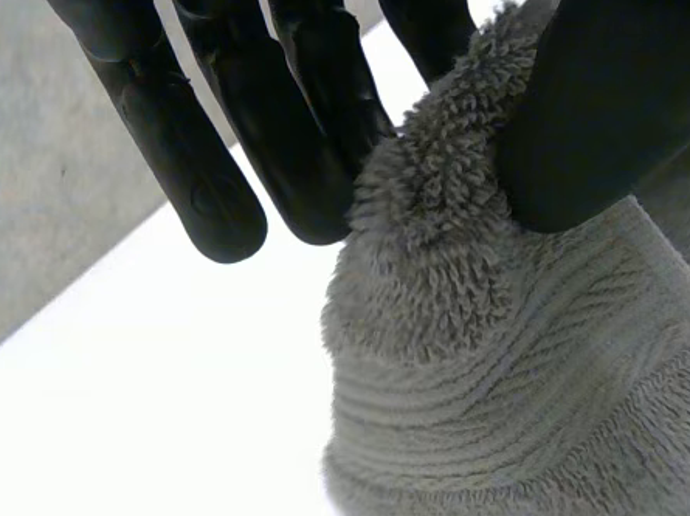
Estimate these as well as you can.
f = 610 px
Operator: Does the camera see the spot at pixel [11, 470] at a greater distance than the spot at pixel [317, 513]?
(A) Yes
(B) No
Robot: (A) Yes
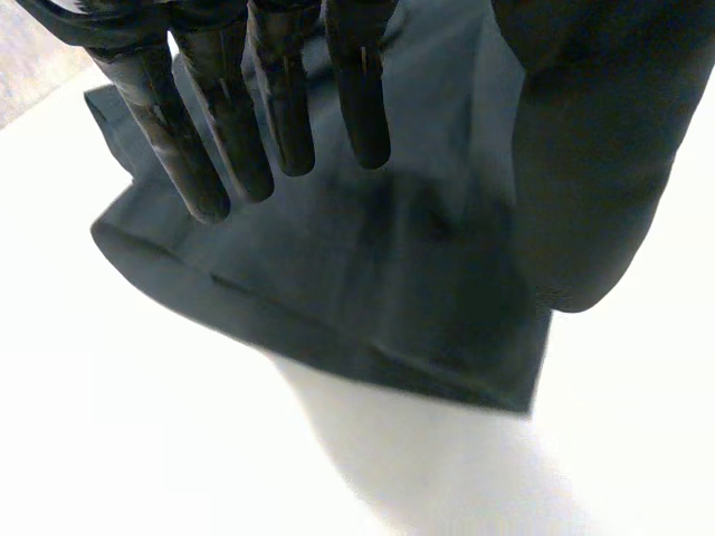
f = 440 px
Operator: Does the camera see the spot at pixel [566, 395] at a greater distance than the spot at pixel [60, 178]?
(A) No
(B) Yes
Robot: (A) No
